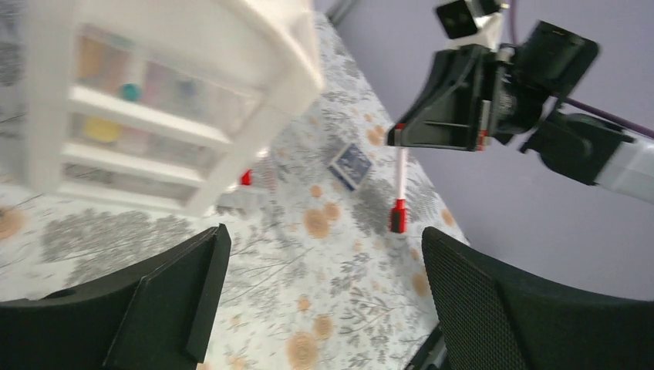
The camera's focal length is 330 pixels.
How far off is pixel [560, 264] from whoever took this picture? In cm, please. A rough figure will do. About 71 cm.
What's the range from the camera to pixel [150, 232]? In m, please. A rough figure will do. Its depth is about 0.34 m.
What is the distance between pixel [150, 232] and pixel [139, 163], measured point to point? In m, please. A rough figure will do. I get 0.09 m.
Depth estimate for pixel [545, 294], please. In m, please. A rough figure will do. About 0.07 m.
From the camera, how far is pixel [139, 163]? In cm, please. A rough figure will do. About 29 cm from the camera.
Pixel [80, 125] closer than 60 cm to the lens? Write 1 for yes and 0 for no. 1
